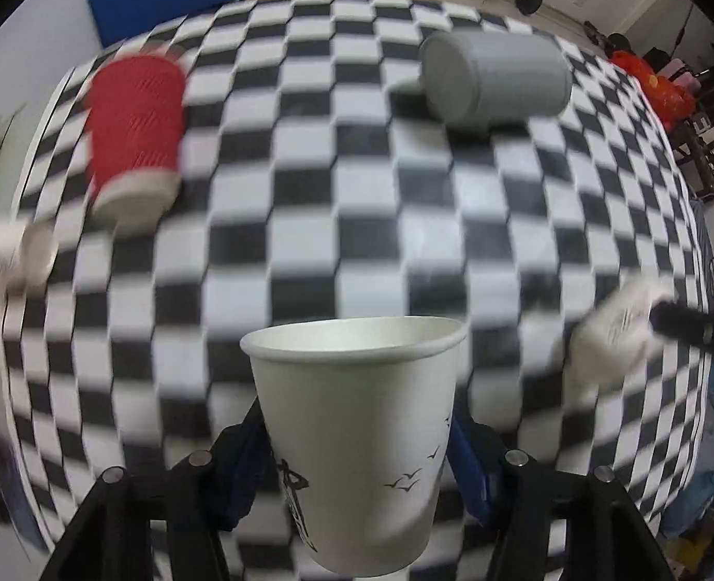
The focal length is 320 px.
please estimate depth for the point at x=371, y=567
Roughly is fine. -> ~3 inches
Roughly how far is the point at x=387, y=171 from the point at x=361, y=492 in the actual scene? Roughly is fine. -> ~8 inches
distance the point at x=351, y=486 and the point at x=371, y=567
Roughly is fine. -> ~2 inches
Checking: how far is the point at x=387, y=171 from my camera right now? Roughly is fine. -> ~9 inches
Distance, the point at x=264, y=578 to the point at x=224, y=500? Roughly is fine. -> ~8 inches
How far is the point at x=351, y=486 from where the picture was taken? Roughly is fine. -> ~3 inches
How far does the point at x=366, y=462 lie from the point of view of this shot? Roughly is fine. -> ~3 inches
